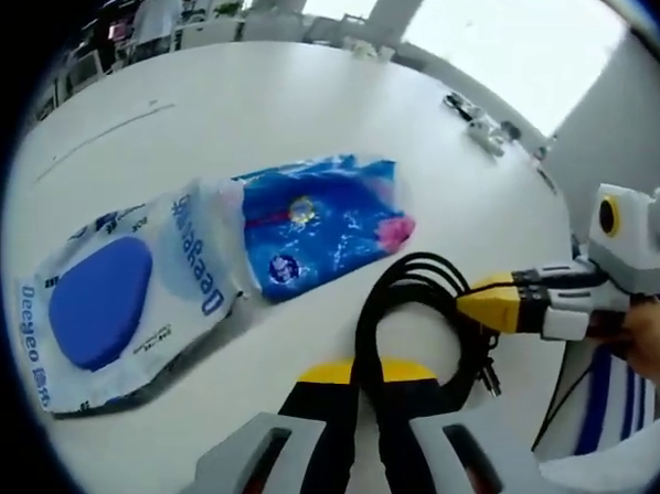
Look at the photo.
**Question:** Report the point-to-point distance between pixel (471, 83) and pixel (520, 151). (Unit: cm) A rough figure will do. Return JSON.
**Answer:** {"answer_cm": 120}

**Question:** How far is pixel (198, 154) to pixel (337, 247) (cm)? A rough figure will do. Return JSON.
**Answer:** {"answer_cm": 16}

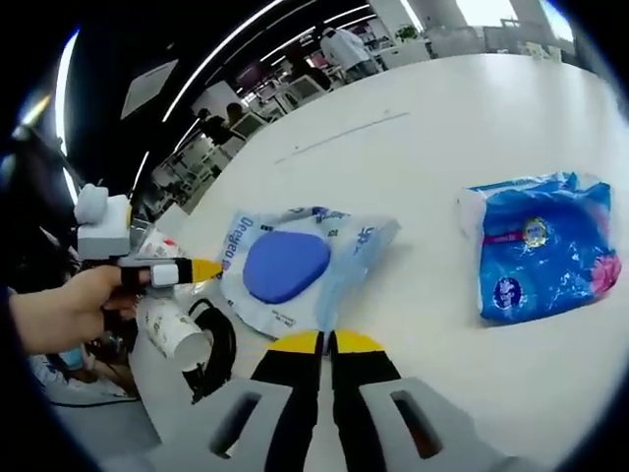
**Question:** Report the point-to-point distance between pixel (254, 114) and pixel (402, 274). (Unit: cm) A rough figure will do. Return JSON.
**Answer:** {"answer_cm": 283}

**Question:** How far is pixel (491, 302) to pixel (405, 156) (cm)? A rough figure will do. Return JSON.
**Answer:** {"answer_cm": 18}

